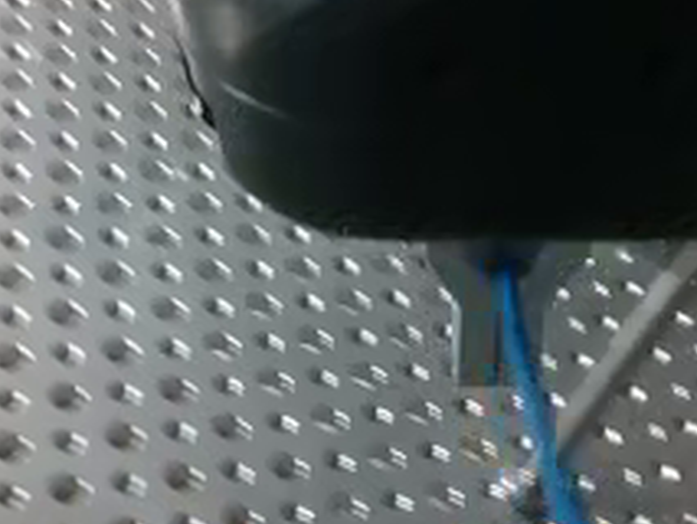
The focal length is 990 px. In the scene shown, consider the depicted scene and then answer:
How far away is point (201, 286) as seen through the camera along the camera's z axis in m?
0.309

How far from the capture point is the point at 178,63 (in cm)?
37.1

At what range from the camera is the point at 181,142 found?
34.7 cm

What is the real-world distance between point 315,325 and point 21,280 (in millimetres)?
87

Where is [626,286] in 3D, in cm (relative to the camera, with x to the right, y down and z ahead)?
(9.6, 0.8, 33.8)

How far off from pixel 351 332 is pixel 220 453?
0.193 ft

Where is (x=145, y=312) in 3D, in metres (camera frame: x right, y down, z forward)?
(-0.060, 0.015, 0.300)

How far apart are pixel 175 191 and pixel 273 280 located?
0.046 meters

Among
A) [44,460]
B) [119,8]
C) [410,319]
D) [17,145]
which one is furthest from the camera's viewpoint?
[119,8]

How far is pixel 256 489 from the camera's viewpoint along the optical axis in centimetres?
26.9

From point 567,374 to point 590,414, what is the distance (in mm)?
65

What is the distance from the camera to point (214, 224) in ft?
1.067

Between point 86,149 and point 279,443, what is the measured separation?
0.406 ft

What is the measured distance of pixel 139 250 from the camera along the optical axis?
31.4 cm

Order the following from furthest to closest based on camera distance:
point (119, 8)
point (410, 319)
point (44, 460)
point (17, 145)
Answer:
point (119, 8), point (17, 145), point (410, 319), point (44, 460)

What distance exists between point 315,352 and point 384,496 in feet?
0.164

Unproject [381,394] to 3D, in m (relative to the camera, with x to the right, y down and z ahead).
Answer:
(0.010, 0.040, 0.294)

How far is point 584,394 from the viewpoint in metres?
0.244

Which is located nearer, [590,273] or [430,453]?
[430,453]

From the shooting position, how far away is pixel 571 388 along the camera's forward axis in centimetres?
30.6

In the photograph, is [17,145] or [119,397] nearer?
[119,397]

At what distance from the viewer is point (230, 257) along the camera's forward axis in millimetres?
318
